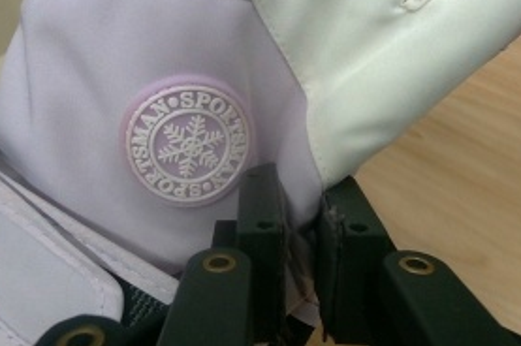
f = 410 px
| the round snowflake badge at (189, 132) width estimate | 2.7cm |
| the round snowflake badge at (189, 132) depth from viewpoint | 8.9cm |
